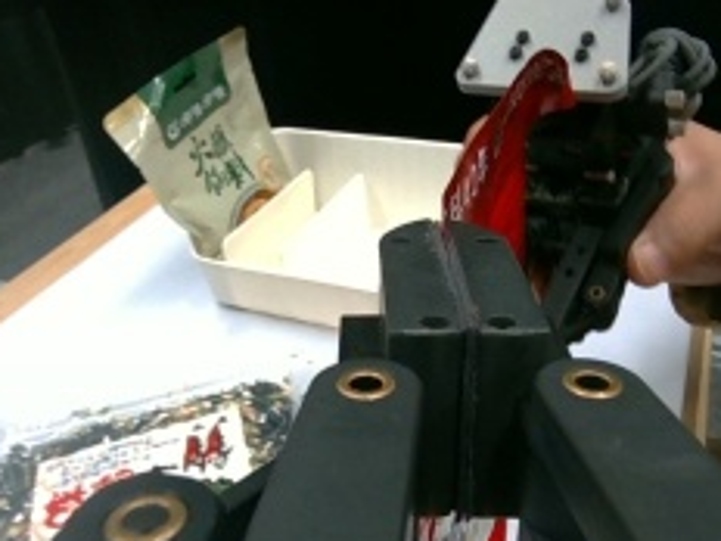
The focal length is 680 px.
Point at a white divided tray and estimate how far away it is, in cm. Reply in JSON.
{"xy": [296, 272], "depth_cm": 50.2}
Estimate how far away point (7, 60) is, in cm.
235.2
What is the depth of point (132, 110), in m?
0.441
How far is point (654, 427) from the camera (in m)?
0.070
